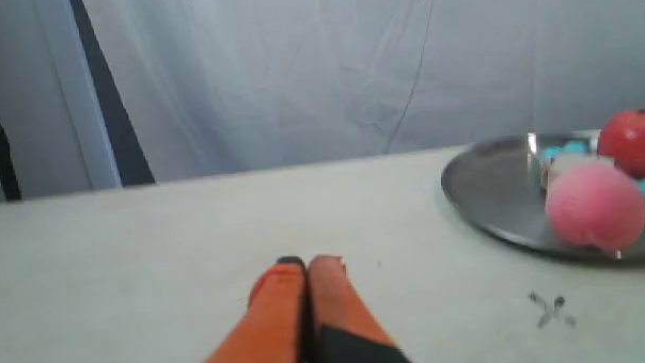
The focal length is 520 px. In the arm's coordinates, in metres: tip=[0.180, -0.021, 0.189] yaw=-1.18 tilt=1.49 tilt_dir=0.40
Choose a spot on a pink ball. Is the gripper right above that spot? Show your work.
Pink ball: pixel (596, 206)
Going straight down, the gripper lands: below the image
Offset right in the image ≈ 0.228 m
Offset up in the image ≈ 0.287 m
Image right, in the arm's axes = (cos(yaw), sin(yaw)) = (cos(-1.18), sin(-1.18)) = (0.381, -0.925)
Image up, in the arm's axes = (-sin(yaw), cos(yaw)) = (0.925, 0.381)
Move = offset right × image right + offset up × image up = 0.228 × (0.381, -0.925) + 0.287 × (0.925, 0.381) = (0.352, -0.102) m
New position = tip + move = (0.180, -0.021) + (0.352, -0.102) = (0.532, -0.123) m
Length of the move = √(0.352² + (-0.102)²) = 0.366 m
Lined up (within 0.02 m)? 0.366 ≥ 0.02, so no
